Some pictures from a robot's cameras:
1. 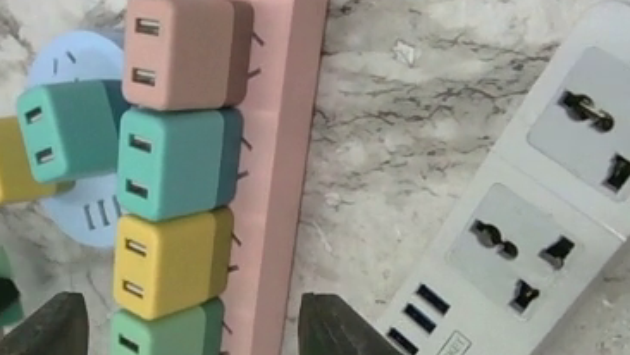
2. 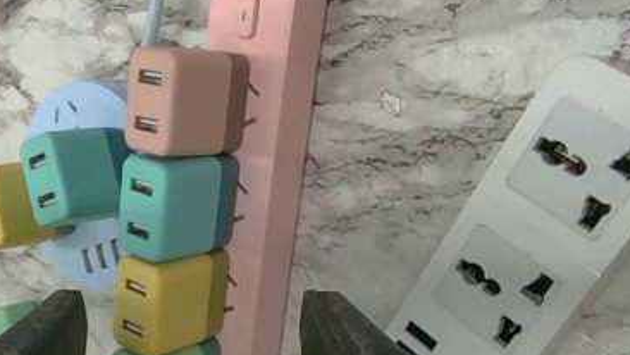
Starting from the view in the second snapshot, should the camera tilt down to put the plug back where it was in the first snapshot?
no

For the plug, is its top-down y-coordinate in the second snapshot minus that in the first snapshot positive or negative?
negative

